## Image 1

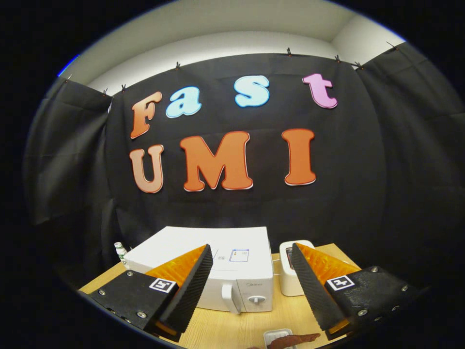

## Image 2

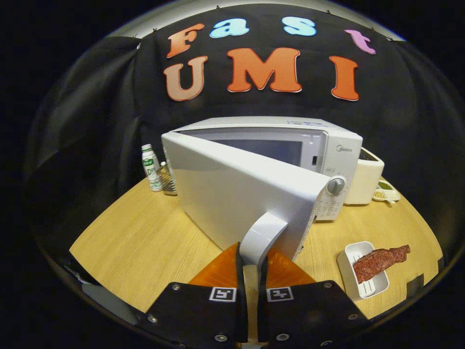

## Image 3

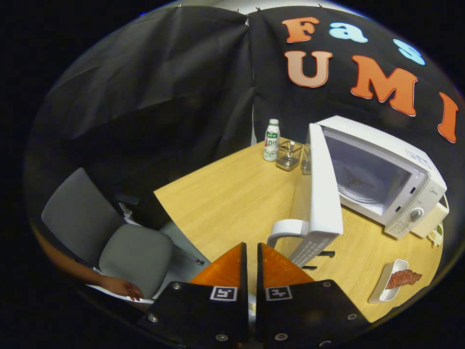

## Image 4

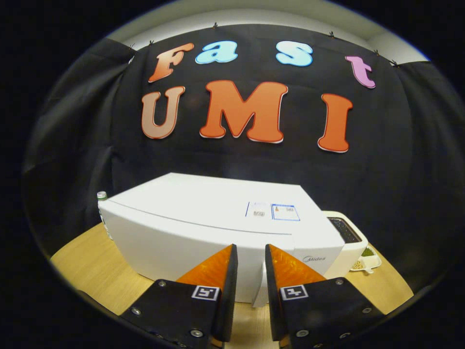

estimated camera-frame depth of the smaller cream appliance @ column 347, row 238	253 millimetres
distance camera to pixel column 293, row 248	144 millimetres
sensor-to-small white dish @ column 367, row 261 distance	271 millimetres
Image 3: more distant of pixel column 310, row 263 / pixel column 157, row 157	pixel column 157, row 157
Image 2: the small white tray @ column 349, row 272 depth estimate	162 millimetres
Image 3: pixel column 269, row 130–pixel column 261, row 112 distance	570 millimetres
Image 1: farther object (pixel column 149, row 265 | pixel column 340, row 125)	pixel column 340, row 125
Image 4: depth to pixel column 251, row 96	589 millimetres
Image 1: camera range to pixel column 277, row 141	705 millimetres
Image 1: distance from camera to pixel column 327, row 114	655 millimetres
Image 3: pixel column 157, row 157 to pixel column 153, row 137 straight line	134 millimetres
